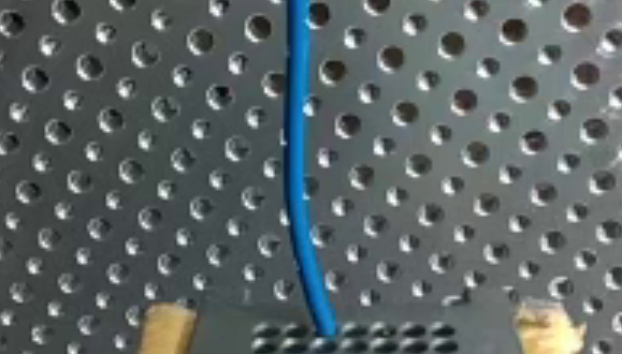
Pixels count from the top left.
(1) the depth at the spot at pixel column 465, row 37, in m?
Solution: approx. 0.314 m
(2) please estimate depth for the spot at pixel column 352, row 207
[m]
Solution: approx. 0.349 m
(3) How far is the spot at pixel column 352, row 207 to the spot at pixel column 485, row 255, in m?
Solution: approx. 0.052 m
(4) Estimate, in the real 3D scene, the distance from the spot at pixel column 107, row 46 to the spot at pixel column 69, row 59. [m]
Solution: approx. 0.015 m
(5) Estimate the true distance between the spot at pixel column 439, row 139 and the spot at pixel column 465, row 37. [m]
Solution: approx. 0.039 m
(6) Check whether the distance from the camera to the spot at pixel column 107, row 46 is below 0.24 m. Reply YES or NO.
Solution: NO
(7) Is the spot at pixel column 439, row 139 at less than 0.2 m from the camera? Reply YES or NO.
Solution: NO
(8) What's the range from the camera to the spot at pixel column 485, row 255, in m?
Solution: approx. 0.351 m
